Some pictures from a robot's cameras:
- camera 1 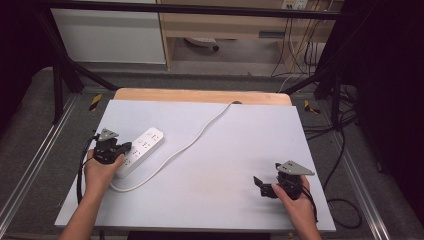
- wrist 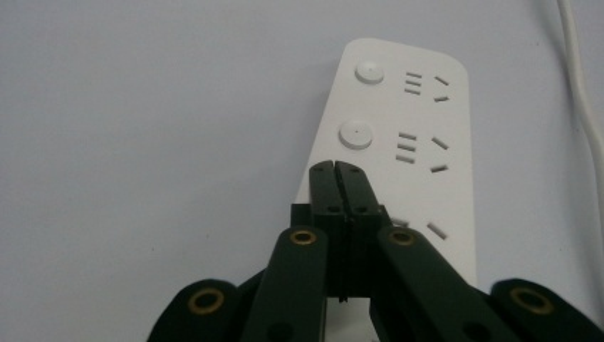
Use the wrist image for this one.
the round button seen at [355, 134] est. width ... 1.3 cm.
